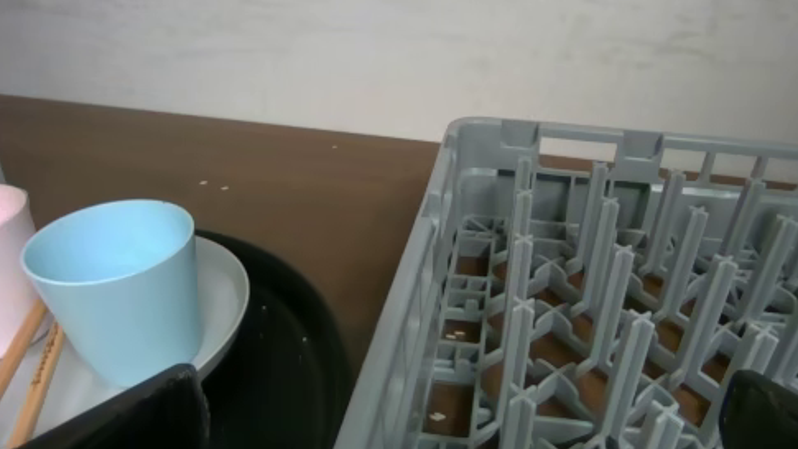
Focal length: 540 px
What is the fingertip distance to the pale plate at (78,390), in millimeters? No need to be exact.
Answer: Right now, the pale plate at (78,390) is 300 mm from the gripper tips.
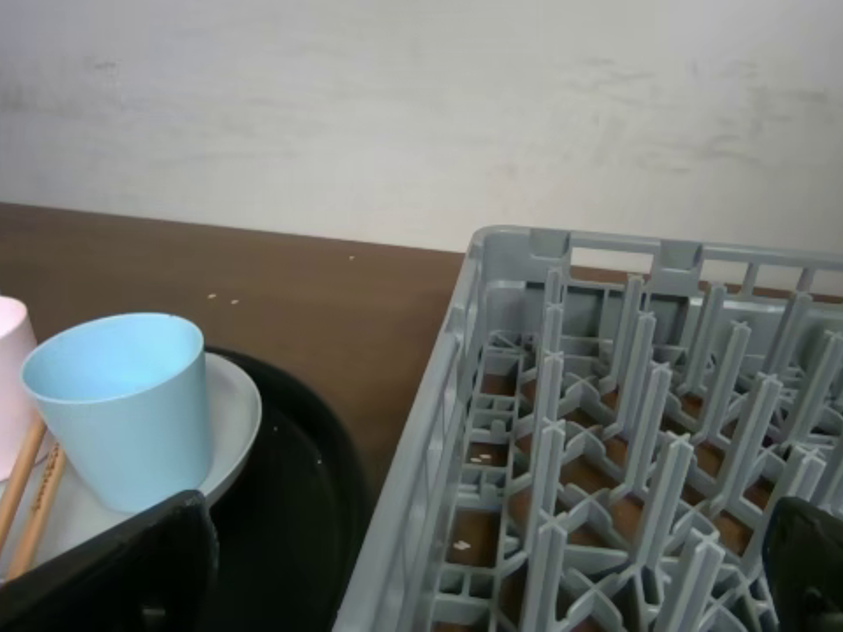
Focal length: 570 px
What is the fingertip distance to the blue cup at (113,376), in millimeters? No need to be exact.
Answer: Right now, the blue cup at (113,376) is 290 mm from the gripper tips.
